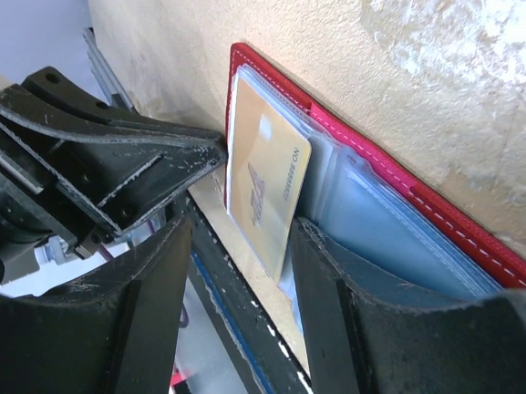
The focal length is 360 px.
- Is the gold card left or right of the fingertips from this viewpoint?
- right
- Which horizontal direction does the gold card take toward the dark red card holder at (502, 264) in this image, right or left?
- right
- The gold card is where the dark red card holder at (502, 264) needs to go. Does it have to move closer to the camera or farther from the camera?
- farther
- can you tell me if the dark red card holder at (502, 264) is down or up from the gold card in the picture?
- down
